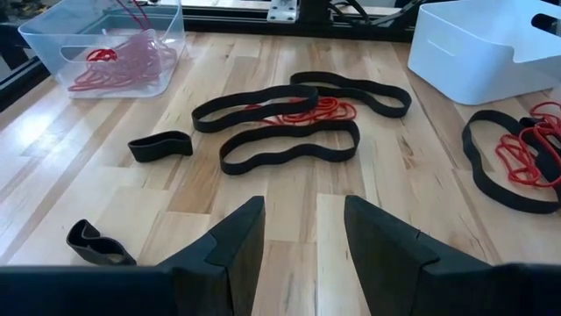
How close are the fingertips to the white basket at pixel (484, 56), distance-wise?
Estimated at 31.8 cm.

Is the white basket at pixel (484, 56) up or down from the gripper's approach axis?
You'd move up.

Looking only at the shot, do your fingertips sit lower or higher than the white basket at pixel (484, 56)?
In the shot, the fingertips appear lower than the white basket at pixel (484, 56).

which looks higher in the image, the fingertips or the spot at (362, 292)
The fingertips are higher in the image.

